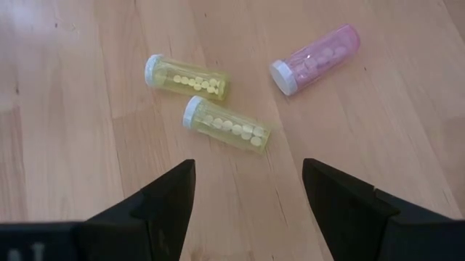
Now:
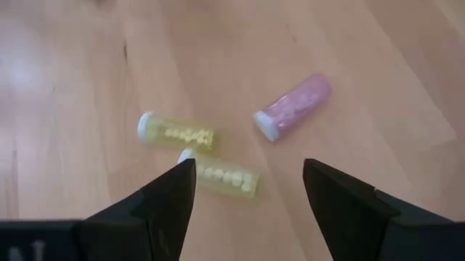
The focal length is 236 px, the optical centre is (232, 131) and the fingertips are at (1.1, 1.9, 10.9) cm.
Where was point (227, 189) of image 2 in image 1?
[235, 142]
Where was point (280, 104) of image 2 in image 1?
[301, 54]
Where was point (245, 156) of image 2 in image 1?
[258, 109]
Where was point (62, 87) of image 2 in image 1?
[65, 23]
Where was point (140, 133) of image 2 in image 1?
[147, 77]
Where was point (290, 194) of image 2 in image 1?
[301, 151]
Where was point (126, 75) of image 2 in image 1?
[134, 14]
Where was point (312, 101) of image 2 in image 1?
[337, 55]
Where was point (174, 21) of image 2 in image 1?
out of view
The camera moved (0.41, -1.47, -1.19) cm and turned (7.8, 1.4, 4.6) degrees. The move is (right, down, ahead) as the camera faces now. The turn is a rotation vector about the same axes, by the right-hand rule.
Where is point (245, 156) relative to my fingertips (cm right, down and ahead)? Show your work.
In image 1: (258, 109)
Lens distortion: small
Corrected for the turn = (258, 109) rotated by (-7.8, -1.4, -4.6) degrees = (252, 139)
Disparity in y = 139 − 156 = -17 px
Pixels from centre = 139 − 131 = 8 px
Depth = (focal length × move down − pixels from centre × move ahead) / disparity = (236 × (-1.47) − 8 × (-1.19)) / (-17) = (-346.92 − (-9.52)) / (-17) = -337.4 / (-17) = 19.8 cm
Right of the camera = (x − centre x) × depth / focal length = (245 − 232) × 19.8 / 236 = 1.1 cm
Down from the camera = (y − centre y) × depth / focal length = (156 − 131) × 19.8 / 236 = 2.1 cm
Offset = (right, down, depth) − fingertips = (1.1, 2.1, 19.8) − (1.1, 1.9, 10.9) = (0.0, 0.2, 8.9) cm
Would the fingertips close on that exact spot? no
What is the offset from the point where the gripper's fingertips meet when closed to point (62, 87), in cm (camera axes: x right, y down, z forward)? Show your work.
In image 1: (65, 23)
Lens distortion: small, but the parallax is too slight for a reliable depth
Depth by eye ≈ 25.2 cm
Right of the camera ≈ -18.4 cm
Down from the camera ≈ -4.8 cm
Offset = (right, down, depth) − fingertips = (-18.4, -4.8, 25.2) − (1.1, 1.9, 10.9) = (-19.5, -6.7, 14.3) cm
Would the fingertips close on that exact spot? no
